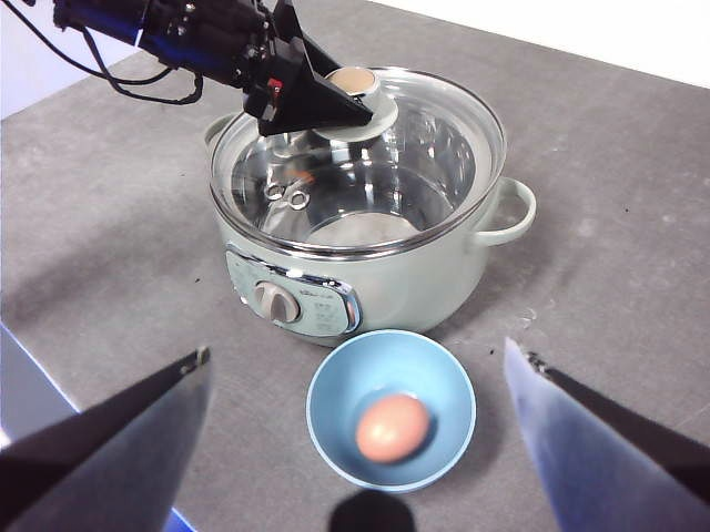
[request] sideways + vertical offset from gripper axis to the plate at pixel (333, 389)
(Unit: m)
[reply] left 0.023 m / down 0.157 m
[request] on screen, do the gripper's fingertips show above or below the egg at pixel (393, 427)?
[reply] above
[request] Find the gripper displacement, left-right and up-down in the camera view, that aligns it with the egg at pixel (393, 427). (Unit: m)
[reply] right 0.021 m / down 0.165 m
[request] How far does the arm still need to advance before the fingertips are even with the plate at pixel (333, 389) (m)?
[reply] roughly 0.209 m
